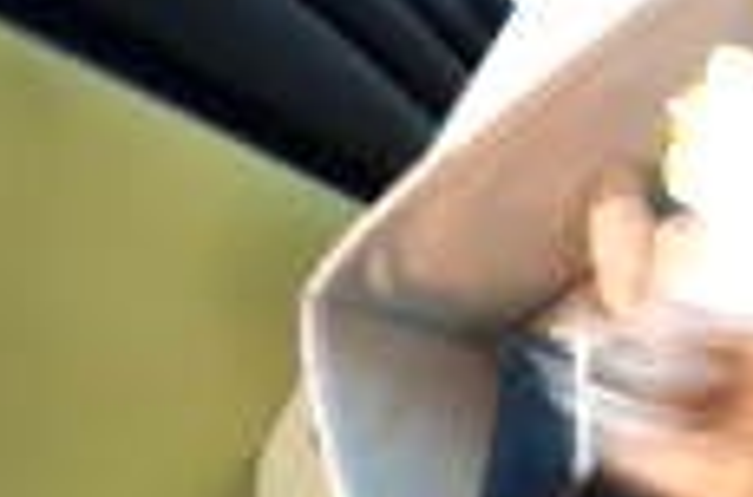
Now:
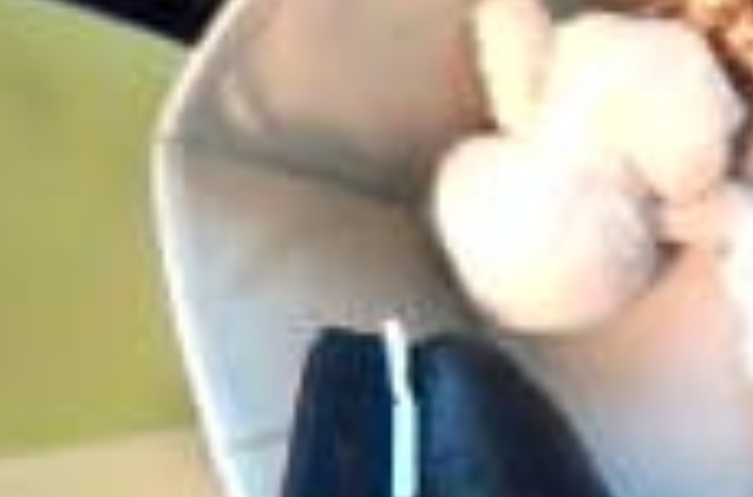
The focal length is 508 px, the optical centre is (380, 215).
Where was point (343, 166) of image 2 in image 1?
[449, 325]
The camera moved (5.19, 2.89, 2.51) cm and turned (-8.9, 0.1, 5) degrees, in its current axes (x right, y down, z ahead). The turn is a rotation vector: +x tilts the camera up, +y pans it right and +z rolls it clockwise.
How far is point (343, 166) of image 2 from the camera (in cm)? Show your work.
In image 1: (449, 325)
Lens distortion: small
With the camera's turn undone = (449, 325) rotated by (8.9, -0.1, -5) degrees = (452, 238)
Parallax in x = 452 − 343 = 109 px
Pixels from centre = 452 − 380 = 72 px
Depth = (focal length × move right − pixels from centre × move ahead) / parallax = (508 × 5.19 − 72 × 2.51) / 109 = (2636.52 − 180.72) / 109 = 2455.8 / 109 = 22.5 cm
